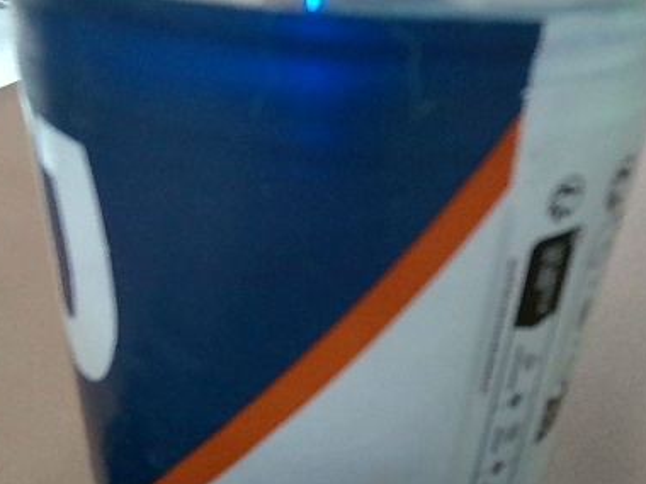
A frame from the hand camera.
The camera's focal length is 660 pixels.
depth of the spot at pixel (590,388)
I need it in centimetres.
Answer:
27.6 centimetres
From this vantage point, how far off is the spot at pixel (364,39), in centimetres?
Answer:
5.2 centimetres
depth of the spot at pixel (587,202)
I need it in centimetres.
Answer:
6.4 centimetres
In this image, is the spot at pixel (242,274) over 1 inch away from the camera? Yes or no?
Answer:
Yes
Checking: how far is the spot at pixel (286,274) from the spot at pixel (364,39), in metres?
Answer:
0.022 metres
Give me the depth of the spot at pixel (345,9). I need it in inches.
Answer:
2.0 inches
